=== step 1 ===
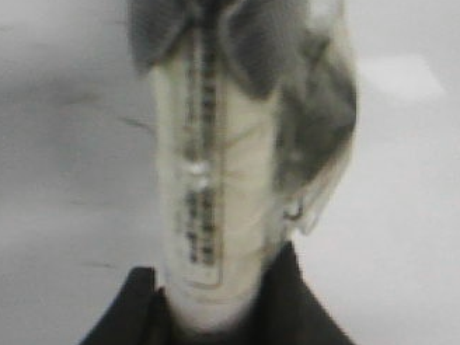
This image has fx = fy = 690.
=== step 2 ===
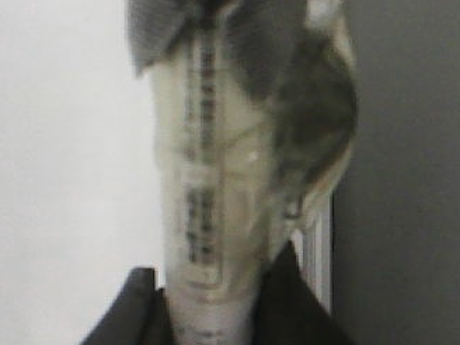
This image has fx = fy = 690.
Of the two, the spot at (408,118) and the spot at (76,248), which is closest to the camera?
The spot at (76,248).
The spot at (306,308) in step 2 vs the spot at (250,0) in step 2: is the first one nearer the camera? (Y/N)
N.
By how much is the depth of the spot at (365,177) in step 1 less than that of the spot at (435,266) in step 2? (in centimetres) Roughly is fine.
82 cm.
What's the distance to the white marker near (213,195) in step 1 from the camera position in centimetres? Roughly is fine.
Approximately 9 cm.
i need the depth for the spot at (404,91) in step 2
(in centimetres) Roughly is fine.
Approximately 104 cm.
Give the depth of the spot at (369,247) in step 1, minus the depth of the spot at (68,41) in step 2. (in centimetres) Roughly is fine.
-10 cm.
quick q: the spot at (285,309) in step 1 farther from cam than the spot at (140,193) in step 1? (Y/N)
N.
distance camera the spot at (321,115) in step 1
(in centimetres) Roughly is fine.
Approximately 10 cm.
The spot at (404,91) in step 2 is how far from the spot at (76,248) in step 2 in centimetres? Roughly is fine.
Approximately 83 cm.
